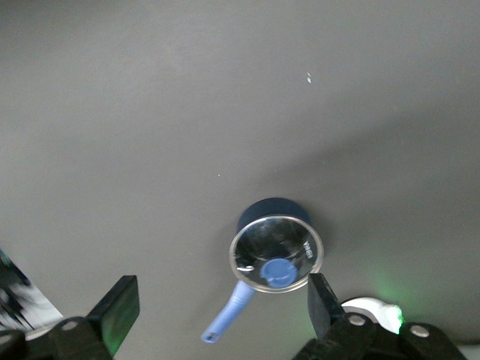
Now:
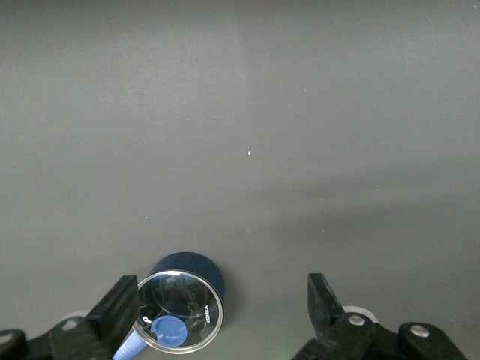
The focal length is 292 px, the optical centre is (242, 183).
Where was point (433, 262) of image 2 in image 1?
out of view
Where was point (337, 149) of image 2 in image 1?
[406, 47]
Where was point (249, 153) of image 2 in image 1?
[309, 80]
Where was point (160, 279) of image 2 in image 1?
[255, 228]
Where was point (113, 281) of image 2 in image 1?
[203, 243]
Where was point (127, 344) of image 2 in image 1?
[238, 294]
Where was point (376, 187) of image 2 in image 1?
[455, 78]
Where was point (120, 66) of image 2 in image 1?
[152, 24]
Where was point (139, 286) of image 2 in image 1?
[236, 241]
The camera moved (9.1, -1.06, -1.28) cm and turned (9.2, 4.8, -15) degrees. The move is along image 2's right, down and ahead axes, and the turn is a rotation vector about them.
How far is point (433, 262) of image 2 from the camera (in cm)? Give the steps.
Match in image 1: out of view, so can't triangulate
Estimated depth ~ 57.8 cm
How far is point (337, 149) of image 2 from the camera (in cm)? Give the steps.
Match in image 1: (406, 47)
Lens distortion: small
Corrected for the turn = (406, 47) rotated by (-9.2, -4.8, 15) degrees = (390, 143)
Disparity in x = 390 - 337 = 53 px
Pixels from centre = 390 - 242 = 148 px
Depth = (focal length * move right - pixels from centre * move ahead) / disparity = (292 * 9.1 - 148 * (-1.28)) / 53 = (2657.2 - (-189.44)) / 53 = 2846.64 / 53 = 53.7 cm
